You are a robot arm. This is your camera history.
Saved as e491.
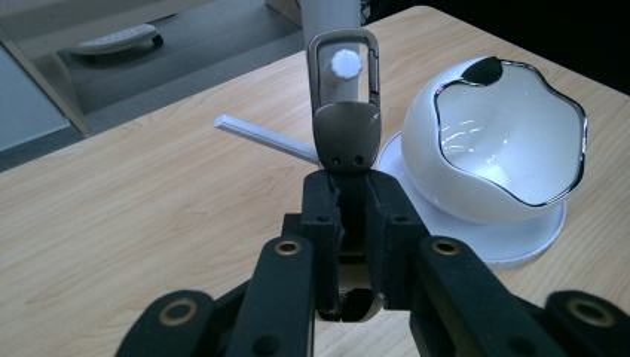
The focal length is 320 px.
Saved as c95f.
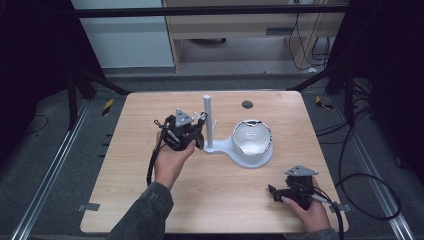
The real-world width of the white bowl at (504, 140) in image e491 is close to 4.8 in.
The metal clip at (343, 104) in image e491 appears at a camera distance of 4.3 in.
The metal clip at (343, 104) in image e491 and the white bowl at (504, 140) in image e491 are 9.7 in apart.
